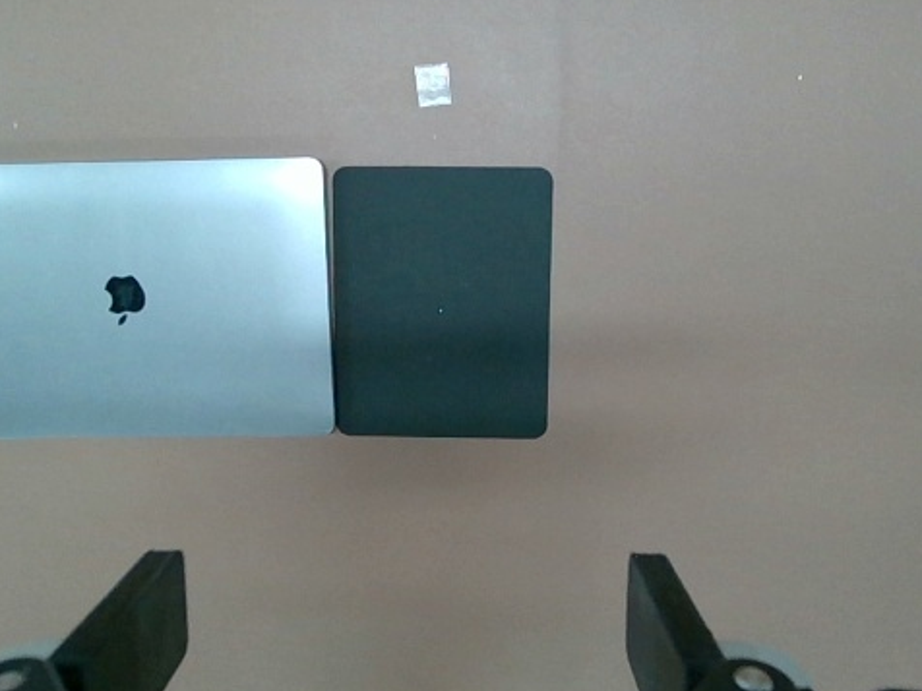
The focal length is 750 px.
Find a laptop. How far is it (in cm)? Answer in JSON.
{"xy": [121, 299], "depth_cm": 56.4}
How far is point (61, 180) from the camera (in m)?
0.552
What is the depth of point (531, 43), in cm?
53.8
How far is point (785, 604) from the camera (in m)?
0.598
